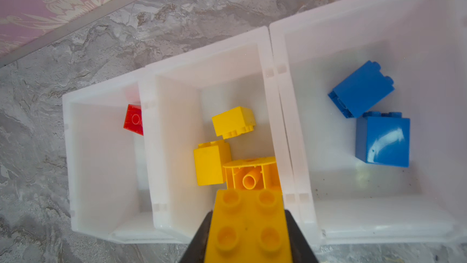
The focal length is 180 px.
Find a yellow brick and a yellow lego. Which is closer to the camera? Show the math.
Yellow brick: at (213, 152), depth ≈ 19.9 cm
Yellow lego: at (247, 252), depth ≈ 6.3 cm
Compare the depths: 6.3 < 19.9
Answer: yellow lego
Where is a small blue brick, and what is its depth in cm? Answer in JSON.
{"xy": [361, 90], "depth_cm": 16.0}
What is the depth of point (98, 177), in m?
0.221
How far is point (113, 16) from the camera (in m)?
0.297
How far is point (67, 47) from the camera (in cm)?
32.8
